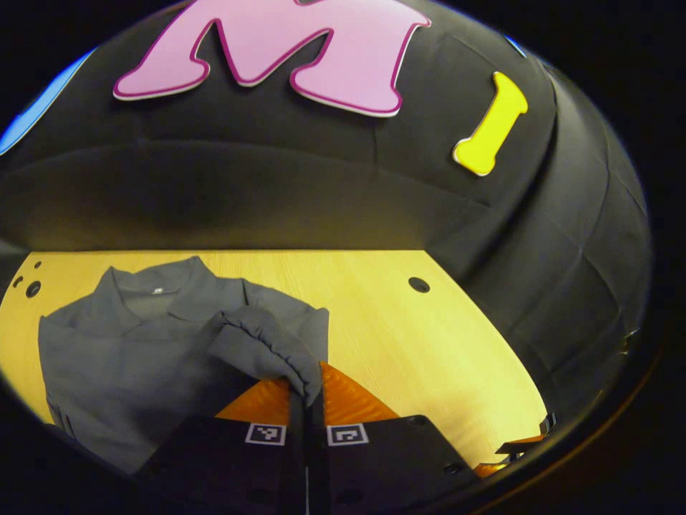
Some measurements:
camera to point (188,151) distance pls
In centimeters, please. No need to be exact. about 20 centimeters
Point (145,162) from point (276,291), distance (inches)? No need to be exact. about 11 inches
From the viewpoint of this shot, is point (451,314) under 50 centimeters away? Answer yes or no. yes
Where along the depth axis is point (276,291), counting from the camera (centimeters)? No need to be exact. about 33 centimeters
